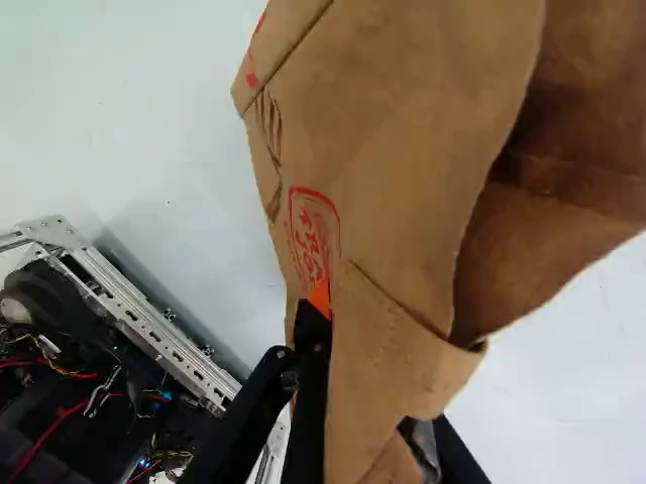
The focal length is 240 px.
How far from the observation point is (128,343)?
378 mm

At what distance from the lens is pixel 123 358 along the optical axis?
366 millimetres

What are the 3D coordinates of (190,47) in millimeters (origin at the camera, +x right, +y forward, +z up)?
(-176, 291, 251)

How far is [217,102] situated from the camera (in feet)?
1.026

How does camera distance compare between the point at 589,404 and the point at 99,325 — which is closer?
the point at 99,325

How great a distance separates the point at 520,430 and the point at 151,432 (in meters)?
0.733

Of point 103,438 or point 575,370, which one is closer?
point 103,438

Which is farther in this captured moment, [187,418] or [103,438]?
[187,418]

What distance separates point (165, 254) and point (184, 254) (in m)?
0.038

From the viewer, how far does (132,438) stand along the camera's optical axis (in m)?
0.363

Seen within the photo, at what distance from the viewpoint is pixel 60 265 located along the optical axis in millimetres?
344

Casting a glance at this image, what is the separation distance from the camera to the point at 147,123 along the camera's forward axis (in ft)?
1.090

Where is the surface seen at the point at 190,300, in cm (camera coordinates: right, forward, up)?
(-27.0, 45.5, -9.5)

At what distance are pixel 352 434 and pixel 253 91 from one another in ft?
0.565

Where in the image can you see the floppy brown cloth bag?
(404, 151)

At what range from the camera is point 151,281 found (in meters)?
0.447

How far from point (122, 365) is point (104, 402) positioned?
0.179 ft

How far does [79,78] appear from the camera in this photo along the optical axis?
1.037 ft
